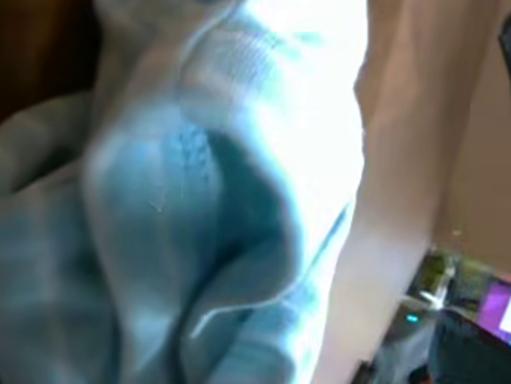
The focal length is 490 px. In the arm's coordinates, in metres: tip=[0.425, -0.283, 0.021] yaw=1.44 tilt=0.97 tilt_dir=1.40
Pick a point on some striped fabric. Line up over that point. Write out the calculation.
Striped fabric: at (148, 201)
Spot straight below the gripper: (96, 263)
Gap right in the picture ≈ -0.014 m, after correcting for the viewing angle (in raw pixels, the point is right of the landing spot)
Gap up in the picture ≈ 0.037 m
Picture right, in the arm's axes = (cos(yaw), sin(yaw)) = (cos(1.44), sin(1.44)) = (0.130, 0.991)
Picture up, in the arm's axes = (-sin(yaw), cos(yaw)) = (-0.991, 0.130)
Move = gap right · picture right + gap up · picture up = -0.014 · (0.130, 0.991) + 0.037 · (-0.991, 0.130) = (-0.038, -0.009) m
Goal = tip + move = (0.425, -0.283) + (-0.038, -0.009) = (0.387, -0.292) m
Length of the move = √((-0.038)² + (-0.009)²) = 0.039 m
Lined up already (within 0.02 m)? 0.039 ≥ 0.02, so no
